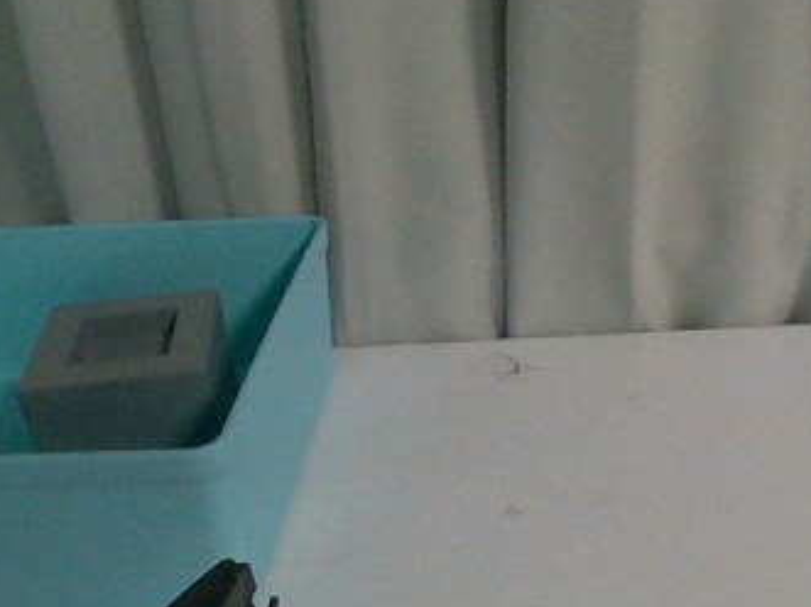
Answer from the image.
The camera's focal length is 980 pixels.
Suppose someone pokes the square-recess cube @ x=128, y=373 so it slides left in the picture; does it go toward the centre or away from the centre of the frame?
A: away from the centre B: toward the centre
A

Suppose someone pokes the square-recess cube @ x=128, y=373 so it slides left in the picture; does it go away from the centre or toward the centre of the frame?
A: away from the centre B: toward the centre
A

